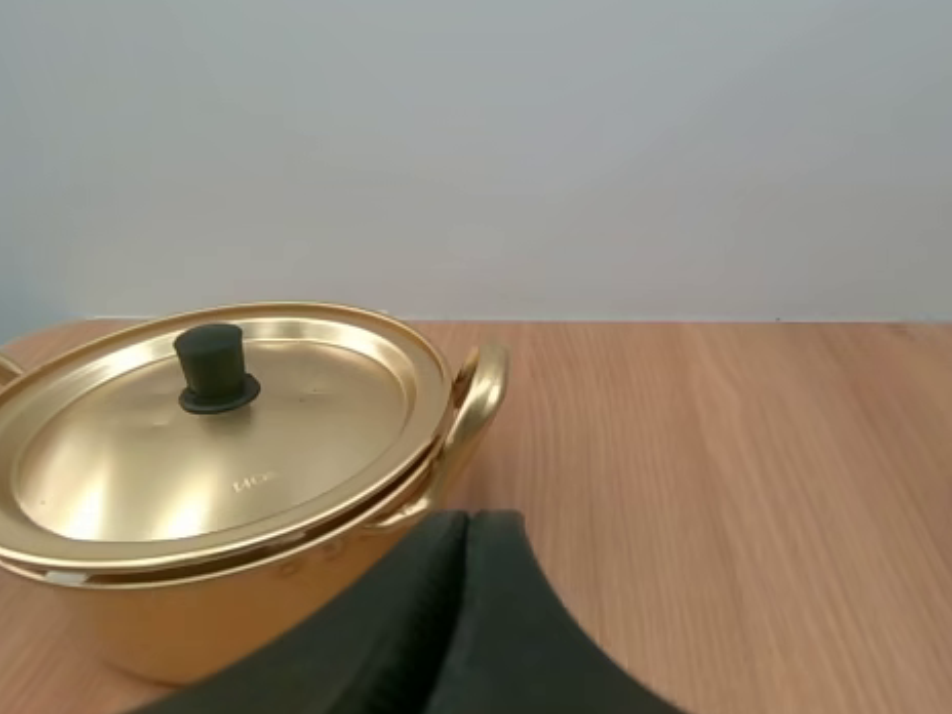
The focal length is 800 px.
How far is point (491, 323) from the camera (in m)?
0.507
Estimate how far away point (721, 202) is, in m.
0.468
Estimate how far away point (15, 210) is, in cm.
48.2
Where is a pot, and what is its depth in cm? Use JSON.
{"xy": [202, 472], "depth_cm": 25.0}
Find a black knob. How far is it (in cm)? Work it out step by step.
Position in the image: (210, 349)
Opposite edges: (214, 324), (221, 412)
Apparent size = sqrt((221 - 214)^2 + (412 - 324)^2) = 88 px
Actual size ≈ 3.1 cm
Depth = focal length * actual size / apparent size = 800 * 3.1 / 88 = 28.2 cm
